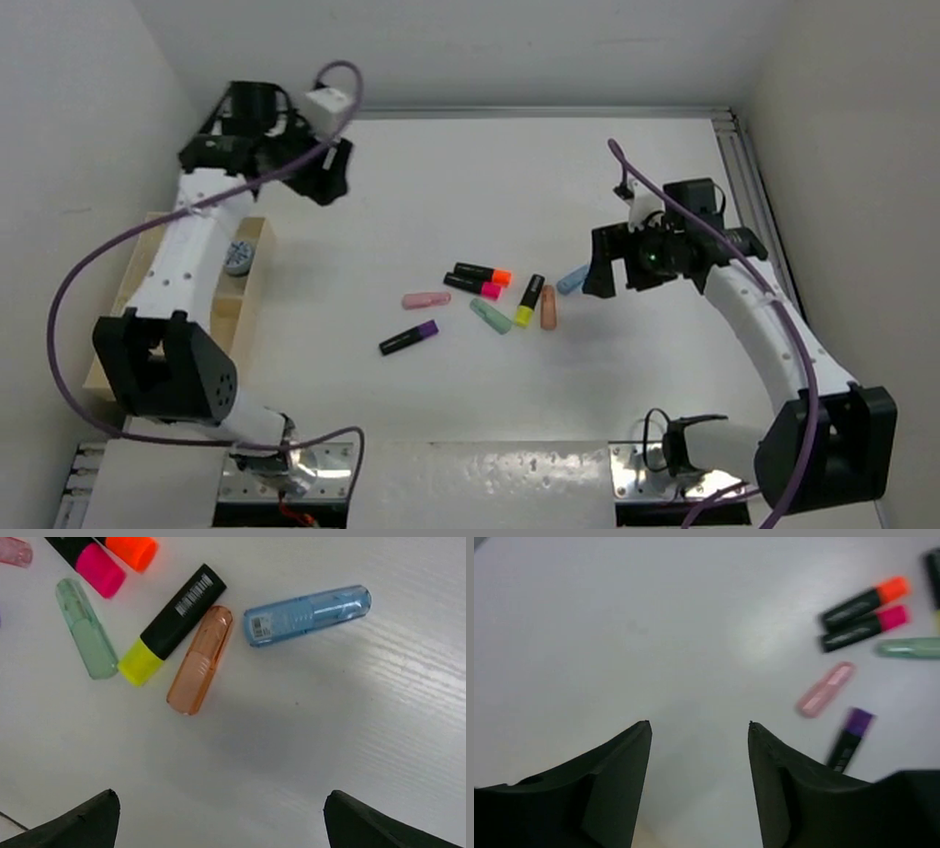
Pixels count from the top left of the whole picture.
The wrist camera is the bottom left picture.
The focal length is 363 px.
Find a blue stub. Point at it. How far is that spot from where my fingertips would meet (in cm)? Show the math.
Where the fingertips would meet: pixel (221, 798), depth: about 14.9 cm
Blue stub: pixel (307, 615), depth: about 24.0 cm
Forward = object depth - fingertip depth = 24.0 - 14.9 = 9.1 cm
Right of the fingertips: about 5.5 cm
Down from the fingertips: about -10.8 cm
Straight-line distance = sqrt(forward^2 + right^2 + down^2) = sqrt(9.1^2 + 5.5^2 + (-10.8)^2) = 15.2 cm
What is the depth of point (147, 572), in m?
0.277
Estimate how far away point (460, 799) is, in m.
0.249
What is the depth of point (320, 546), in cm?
23.9
